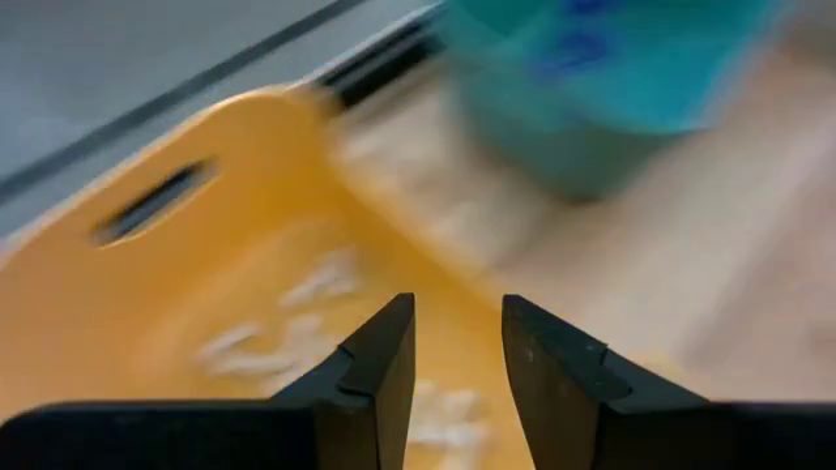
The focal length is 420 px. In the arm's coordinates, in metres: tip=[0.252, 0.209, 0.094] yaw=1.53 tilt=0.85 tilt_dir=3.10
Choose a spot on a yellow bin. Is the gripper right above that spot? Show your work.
Yellow bin: at (196, 273)
Where the gripper would land: (445, 381)
Offset right in the picture ≈ -0.121 m
Offset up in the picture ≈ 0.047 m
Picture right, in the arm's axes = (cos(yaw), sin(yaw)) = (cos(1.53), sin(1.53)) = (0.041, 0.999)
Picture up, in the arm's axes = (-sin(yaw), cos(yaw)) = (-0.999, 0.041)
Move = offset right × picture right + offset up × picture up = -0.121 × (0.041, 0.999) + 0.047 × (-0.999, 0.041) = (-0.052, -0.119) m
Goal = tip + move = (0.252, 0.209) + (-0.052, -0.119) = (0.200, 0.090) m
Length of the move = √((-0.052)² + (-0.119)²) = 0.130 m
Lined up (within 0.02 m)? 0.130 ≥ 0.02, so no
